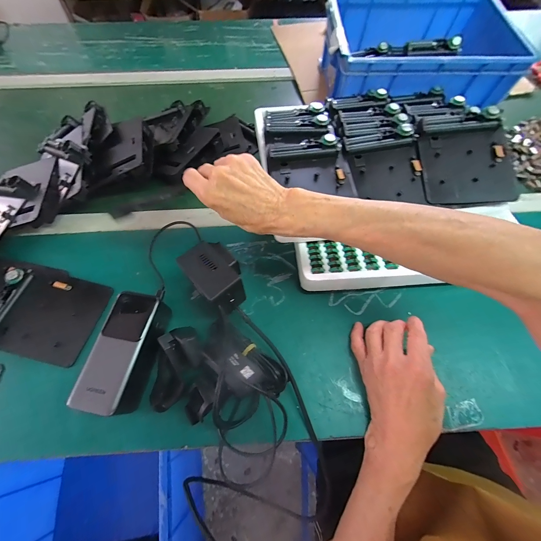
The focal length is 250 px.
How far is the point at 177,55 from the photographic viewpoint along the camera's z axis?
2.226 feet

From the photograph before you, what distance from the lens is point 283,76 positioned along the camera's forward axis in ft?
2.072

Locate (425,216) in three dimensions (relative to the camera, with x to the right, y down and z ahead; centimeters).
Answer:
(12.6, -4.4, 20.5)

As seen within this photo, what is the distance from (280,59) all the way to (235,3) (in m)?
1.377

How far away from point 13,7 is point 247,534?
2991 millimetres

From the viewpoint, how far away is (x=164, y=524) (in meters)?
0.563

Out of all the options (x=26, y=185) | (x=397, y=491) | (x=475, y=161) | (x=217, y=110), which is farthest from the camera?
(x=217, y=110)

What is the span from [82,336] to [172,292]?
12.6 centimetres

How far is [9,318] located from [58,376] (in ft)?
0.345

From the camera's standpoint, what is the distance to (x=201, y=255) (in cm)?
29.9

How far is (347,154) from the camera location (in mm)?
359

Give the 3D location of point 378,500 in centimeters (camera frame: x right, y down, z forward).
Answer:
(10.6, 22.6, 24.8)

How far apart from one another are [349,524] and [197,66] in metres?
0.932

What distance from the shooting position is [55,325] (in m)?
0.334

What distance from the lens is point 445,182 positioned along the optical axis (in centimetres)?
33.9

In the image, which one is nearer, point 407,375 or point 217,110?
point 407,375

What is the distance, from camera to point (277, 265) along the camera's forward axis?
37.9cm

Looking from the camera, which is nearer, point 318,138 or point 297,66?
point 318,138

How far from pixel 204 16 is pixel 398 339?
2110 mm

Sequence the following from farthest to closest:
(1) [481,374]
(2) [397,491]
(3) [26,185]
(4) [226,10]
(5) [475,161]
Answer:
(4) [226,10] → (3) [26,185] → (5) [475,161] → (1) [481,374] → (2) [397,491]

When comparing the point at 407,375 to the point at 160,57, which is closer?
the point at 407,375

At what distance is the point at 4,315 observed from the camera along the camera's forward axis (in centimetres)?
32.8

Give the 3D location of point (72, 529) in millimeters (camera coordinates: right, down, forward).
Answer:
(-636, 830, 810)
